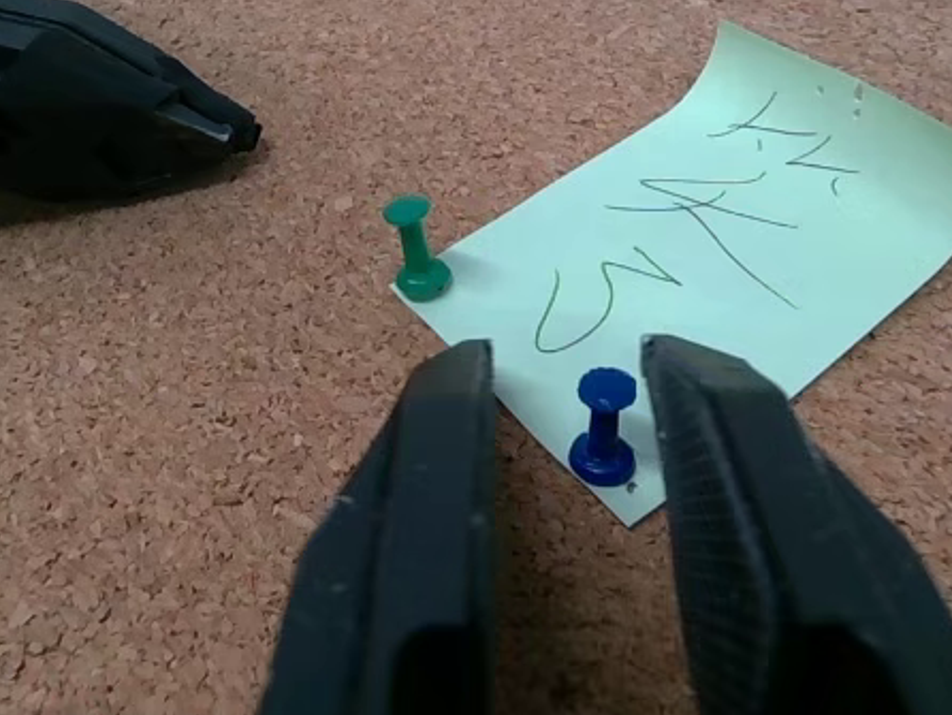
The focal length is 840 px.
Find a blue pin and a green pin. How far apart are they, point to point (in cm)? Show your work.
Blue pin: pixel (600, 419), depth ≈ 9.5 cm
Green pin: pixel (415, 246), depth ≈ 11.8 cm
Offset in the image plane ≈ 3.1 cm
Depth offset = 11.8 - 9.5 = 2.3 cm
Straight-line distance = √(offset in the image plane² + depth offset²) = √(3.1² + 2.3²) = 3.9 cm
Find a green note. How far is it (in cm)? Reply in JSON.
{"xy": [752, 237], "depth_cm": 12.4}
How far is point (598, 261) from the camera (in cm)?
12.4
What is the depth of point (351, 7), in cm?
17.9
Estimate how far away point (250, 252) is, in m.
0.13
